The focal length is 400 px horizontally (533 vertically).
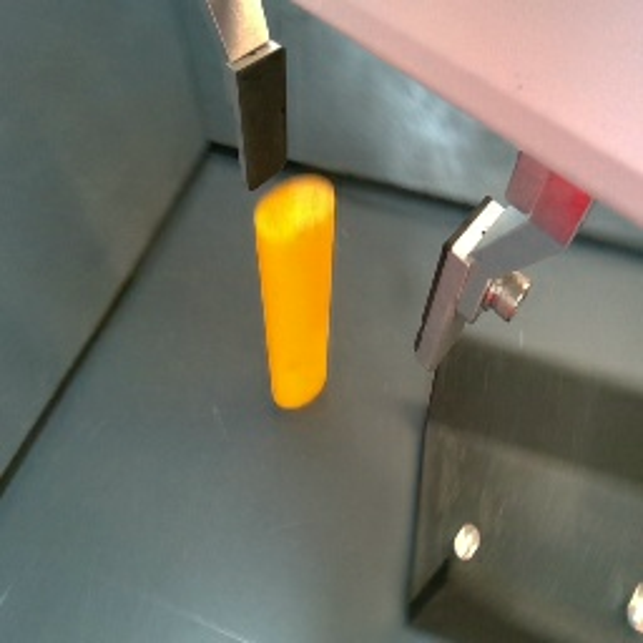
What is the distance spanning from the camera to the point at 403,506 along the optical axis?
0.202 m

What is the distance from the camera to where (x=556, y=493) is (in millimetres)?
198

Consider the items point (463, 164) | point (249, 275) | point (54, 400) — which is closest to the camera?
point (54, 400)

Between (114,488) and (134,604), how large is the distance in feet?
0.152

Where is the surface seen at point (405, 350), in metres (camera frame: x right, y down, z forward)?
(0.058, 0.012, 0.248)

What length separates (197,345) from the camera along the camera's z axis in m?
0.248

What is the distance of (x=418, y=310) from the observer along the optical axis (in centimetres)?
26.3

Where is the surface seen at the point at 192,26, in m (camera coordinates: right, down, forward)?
(-0.103, -0.189, 0.330)

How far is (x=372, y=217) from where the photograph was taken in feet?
1.003

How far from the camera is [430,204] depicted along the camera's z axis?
0.313 meters

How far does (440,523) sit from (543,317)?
0.450 feet

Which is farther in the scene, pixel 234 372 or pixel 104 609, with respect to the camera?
pixel 234 372

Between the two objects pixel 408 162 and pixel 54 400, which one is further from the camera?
pixel 408 162

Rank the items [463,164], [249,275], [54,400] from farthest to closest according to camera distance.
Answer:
[463,164], [249,275], [54,400]

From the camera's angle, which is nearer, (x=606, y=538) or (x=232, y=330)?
(x=606, y=538)

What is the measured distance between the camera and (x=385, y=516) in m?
0.200

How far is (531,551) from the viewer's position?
0.185 metres

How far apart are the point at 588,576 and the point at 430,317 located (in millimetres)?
141

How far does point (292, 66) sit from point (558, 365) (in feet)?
0.831

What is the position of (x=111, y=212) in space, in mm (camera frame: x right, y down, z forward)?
(-137, -57, 265)

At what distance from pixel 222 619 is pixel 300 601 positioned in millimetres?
36

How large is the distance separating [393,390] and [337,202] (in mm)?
133

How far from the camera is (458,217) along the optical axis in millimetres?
307
